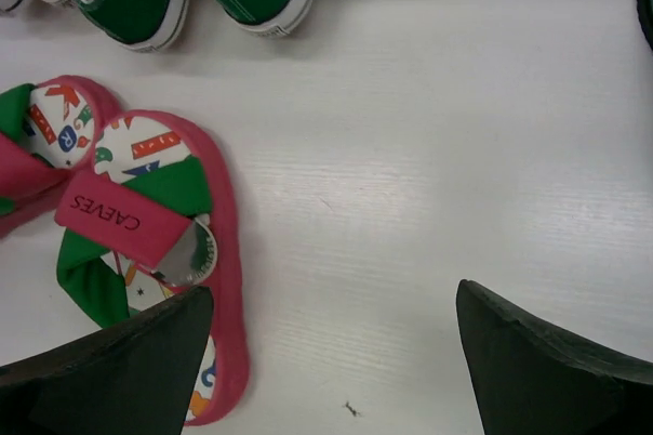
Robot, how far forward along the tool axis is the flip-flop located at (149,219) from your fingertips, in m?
0.115 meters from the fingertips.
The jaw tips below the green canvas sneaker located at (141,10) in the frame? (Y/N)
Y.
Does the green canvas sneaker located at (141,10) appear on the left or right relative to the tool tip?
Left, as far as I can tell.
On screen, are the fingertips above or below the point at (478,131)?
In the image, the fingertips are below the point at (478,131).
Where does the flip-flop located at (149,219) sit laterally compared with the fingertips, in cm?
Looks like 12.9 centimeters to the left.
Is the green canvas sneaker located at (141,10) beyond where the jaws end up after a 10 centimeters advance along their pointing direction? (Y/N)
Y
